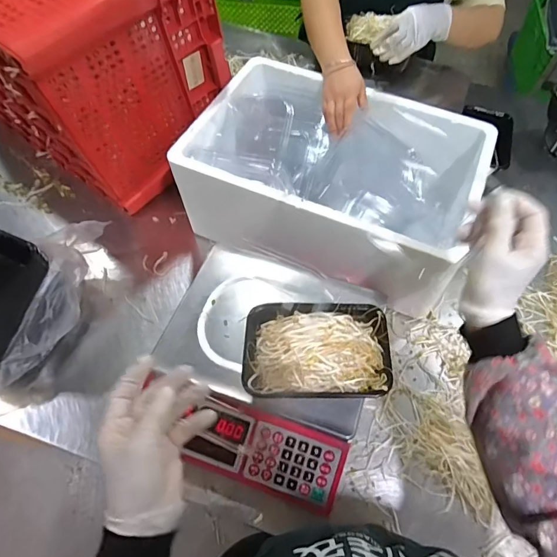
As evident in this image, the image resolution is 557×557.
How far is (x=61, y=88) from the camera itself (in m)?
0.59

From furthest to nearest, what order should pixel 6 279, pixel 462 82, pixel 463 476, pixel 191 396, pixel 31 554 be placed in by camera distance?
pixel 31 554 > pixel 462 82 > pixel 6 279 > pixel 463 476 > pixel 191 396

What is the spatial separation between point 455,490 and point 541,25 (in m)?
2.18

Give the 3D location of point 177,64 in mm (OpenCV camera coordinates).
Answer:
(-172, -373, 697)

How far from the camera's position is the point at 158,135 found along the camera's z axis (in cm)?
77.3

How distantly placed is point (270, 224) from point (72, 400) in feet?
1.34

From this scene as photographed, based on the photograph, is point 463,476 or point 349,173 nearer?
point 463,476

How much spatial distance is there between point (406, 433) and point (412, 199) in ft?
1.39

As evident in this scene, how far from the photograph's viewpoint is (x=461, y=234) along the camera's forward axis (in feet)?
1.30

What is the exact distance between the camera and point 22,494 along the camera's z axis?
136.1 cm

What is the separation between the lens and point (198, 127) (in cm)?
68.5

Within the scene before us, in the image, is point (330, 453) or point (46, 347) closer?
point (330, 453)

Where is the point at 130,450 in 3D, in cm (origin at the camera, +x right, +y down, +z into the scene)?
(-11.9, 14.0, 34.9)

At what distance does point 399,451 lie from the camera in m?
0.60

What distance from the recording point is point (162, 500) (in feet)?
1.15

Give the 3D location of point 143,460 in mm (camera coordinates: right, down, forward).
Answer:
(-109, 148, 348)

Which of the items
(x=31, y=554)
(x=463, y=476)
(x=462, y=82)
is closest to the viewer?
(x=463, y=476)

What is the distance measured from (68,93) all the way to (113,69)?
0.259 feet

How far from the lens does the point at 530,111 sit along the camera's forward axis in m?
0.96

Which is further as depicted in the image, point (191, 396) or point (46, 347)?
point (46, 347)

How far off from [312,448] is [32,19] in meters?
0.67

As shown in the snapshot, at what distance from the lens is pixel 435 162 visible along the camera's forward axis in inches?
28.28

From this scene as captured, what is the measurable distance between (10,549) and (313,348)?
1371 mm
